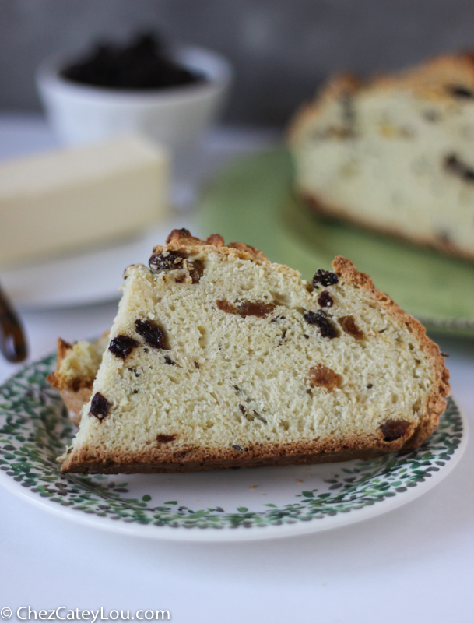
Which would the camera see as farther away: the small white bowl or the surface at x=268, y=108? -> the surface at x=268, y=108
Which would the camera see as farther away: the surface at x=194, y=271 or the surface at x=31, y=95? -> the surface at x=31, y=95
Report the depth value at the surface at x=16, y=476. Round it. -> 0.27 m
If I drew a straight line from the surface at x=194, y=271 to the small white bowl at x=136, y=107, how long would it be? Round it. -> 0.25 m
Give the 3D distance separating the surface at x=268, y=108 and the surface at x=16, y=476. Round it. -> 0.44 m
